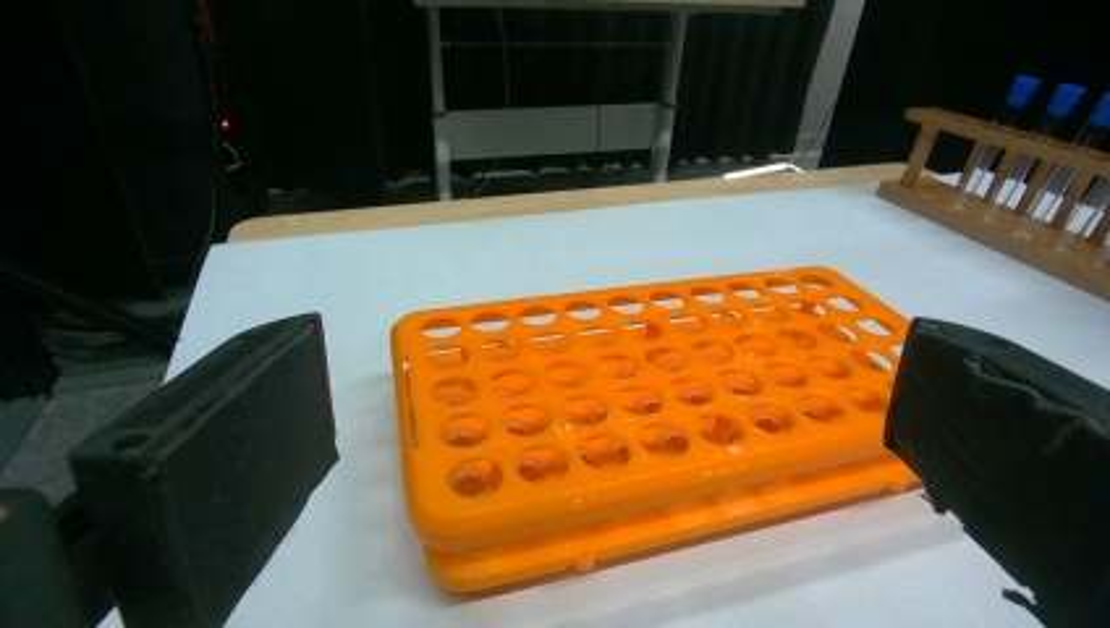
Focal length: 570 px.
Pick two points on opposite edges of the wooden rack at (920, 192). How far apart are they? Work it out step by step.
Real size ≈ 8.5 cm
Edge pixels: (993, 246), (1032, 141)
Size in pixels = sqrt((1032 - 993)^2 + (246 - 141)^2) = 112 px
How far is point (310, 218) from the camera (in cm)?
51.7
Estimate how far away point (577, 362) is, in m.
0.242
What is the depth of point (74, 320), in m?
1.237
